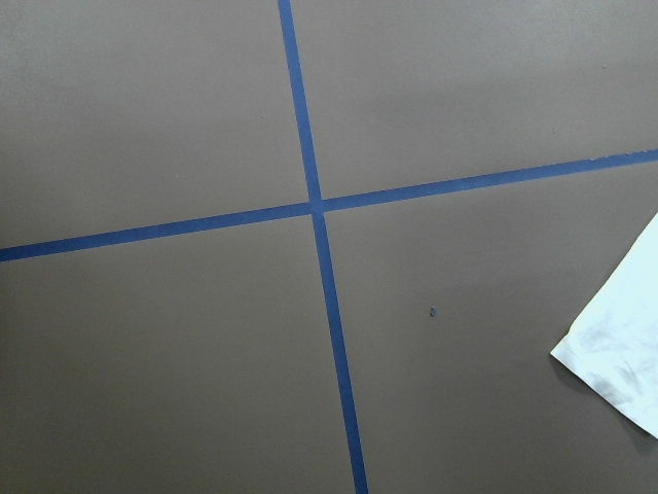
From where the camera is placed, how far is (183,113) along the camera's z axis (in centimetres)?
38.1

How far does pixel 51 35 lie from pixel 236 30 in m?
0.146

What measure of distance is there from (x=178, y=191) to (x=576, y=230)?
0.325 metres

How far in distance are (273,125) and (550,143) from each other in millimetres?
228

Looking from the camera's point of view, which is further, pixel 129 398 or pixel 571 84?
pixel 571 84

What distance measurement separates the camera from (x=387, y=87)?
0.390 m

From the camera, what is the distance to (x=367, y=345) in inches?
15.05

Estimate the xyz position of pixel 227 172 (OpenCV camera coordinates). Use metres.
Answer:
(-0.081, -0.062, 0.381)

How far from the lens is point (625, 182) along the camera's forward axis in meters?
0.398

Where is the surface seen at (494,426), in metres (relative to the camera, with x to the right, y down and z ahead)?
(0.133, 0.142, 0.385)

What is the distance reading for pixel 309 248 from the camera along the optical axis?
1.255ft

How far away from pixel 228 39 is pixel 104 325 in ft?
0.810

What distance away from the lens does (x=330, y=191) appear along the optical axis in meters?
0.385

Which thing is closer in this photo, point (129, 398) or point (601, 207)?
point (129, 398)

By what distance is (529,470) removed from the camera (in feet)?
1.266

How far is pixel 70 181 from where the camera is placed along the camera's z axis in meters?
0.374

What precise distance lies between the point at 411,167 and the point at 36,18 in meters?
0.322

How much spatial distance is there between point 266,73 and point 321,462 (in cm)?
31.3

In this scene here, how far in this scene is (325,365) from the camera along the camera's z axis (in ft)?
1.246

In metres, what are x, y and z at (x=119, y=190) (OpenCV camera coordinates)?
(-0.165, -0.046, 0.376)
